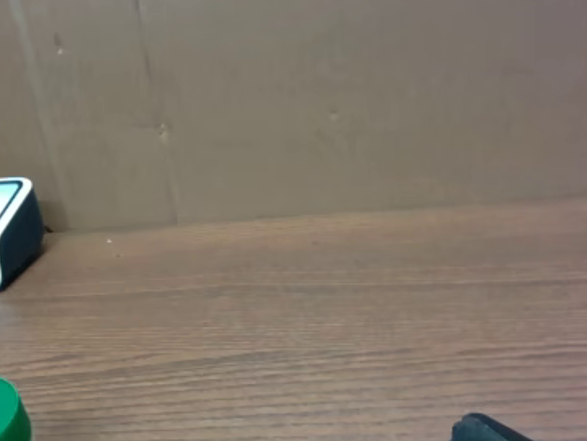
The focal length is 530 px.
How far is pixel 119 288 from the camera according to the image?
51.0cm

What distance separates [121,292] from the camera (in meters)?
0.506

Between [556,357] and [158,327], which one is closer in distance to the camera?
[556,357]

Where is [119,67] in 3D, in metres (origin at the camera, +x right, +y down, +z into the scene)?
(-0.194, -0.171, 0.572)

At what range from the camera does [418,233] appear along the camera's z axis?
585 millimetres

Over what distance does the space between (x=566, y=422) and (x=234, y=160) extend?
40.8cm

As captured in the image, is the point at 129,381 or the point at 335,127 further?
the point at 335,127

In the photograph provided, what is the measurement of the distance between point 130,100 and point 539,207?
464 millimetres

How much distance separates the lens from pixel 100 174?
0.626 meters

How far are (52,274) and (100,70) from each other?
23.5cm

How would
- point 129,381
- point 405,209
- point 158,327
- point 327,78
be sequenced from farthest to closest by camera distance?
1. point 405,209
2. point 327,78
3. point 158,327
4. point 129,381

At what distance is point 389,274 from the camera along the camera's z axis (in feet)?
1.671

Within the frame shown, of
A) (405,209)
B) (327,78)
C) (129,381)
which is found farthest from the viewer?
(405,209)

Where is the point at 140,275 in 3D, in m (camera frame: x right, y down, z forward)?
(-0.159, 0.058, 0.533)

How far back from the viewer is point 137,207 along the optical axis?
0.644m

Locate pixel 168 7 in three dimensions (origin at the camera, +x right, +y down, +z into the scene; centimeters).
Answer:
(-13.2, -22.4, 54.8)

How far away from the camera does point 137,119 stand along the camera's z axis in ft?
1.961

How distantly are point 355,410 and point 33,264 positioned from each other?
41.4cm

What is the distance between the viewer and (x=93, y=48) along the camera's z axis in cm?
56.4

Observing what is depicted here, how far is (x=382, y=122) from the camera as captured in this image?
0.602 meters

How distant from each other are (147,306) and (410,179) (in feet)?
1.083

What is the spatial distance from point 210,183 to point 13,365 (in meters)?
0.310

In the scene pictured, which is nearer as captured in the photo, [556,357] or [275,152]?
[556,357]
